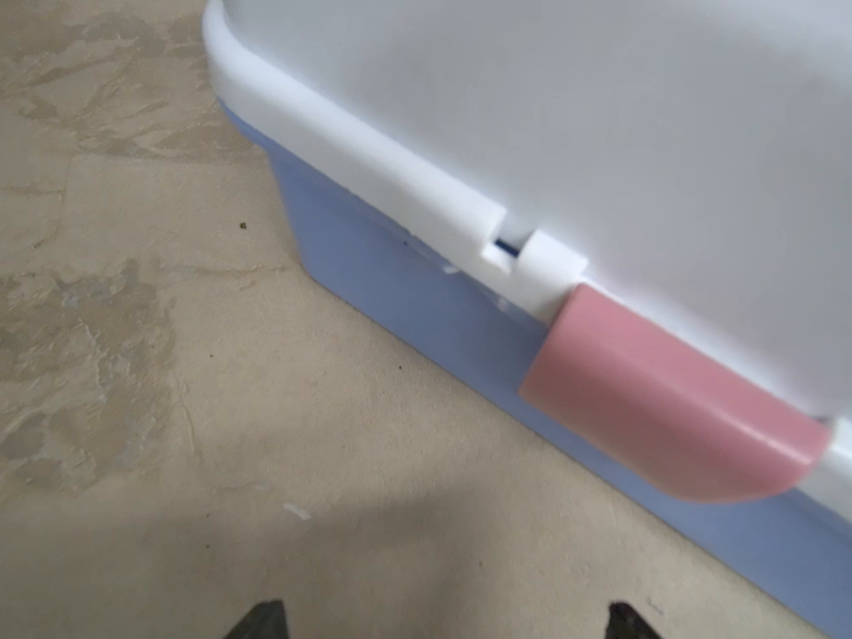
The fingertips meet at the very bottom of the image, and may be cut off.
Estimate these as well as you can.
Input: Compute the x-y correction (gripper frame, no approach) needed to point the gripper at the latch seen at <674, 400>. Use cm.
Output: It's 4.3 centimetres to the right and 4.9 centimetres up.
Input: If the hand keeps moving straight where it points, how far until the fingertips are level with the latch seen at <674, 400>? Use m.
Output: Something like 0.007 metres.
